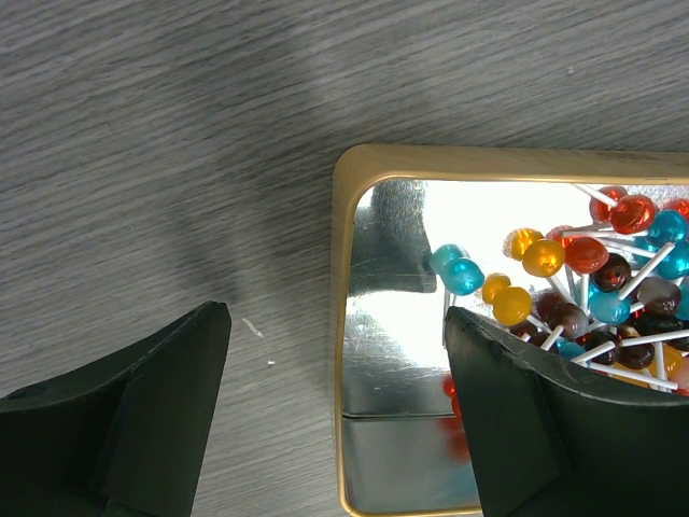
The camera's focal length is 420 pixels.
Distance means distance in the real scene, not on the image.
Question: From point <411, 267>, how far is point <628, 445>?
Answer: 109 millimetres.

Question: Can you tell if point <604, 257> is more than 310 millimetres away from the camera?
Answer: No.

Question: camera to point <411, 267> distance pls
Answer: 162 millimetres.

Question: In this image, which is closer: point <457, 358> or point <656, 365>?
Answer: Point <457, 358>.

